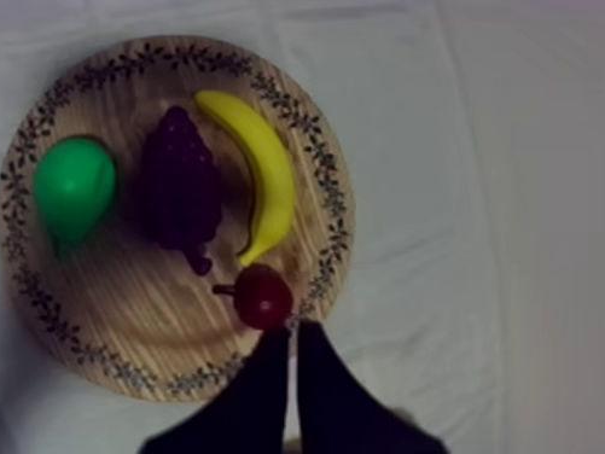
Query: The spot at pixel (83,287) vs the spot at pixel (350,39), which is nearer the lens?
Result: the spot at pixel (83,287)
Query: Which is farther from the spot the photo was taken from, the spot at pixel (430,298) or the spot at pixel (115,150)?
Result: the spot at pixel (430,298)
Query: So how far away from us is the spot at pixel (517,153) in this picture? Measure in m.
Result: 0.460 meters
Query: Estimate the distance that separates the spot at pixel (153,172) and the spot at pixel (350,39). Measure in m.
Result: 0.228 meters
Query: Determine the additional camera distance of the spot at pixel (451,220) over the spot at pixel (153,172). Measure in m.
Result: 0.146 meters
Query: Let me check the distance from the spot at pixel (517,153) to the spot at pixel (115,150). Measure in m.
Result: 0.393 meters
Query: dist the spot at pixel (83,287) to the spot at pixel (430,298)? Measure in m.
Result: 0.329 meters
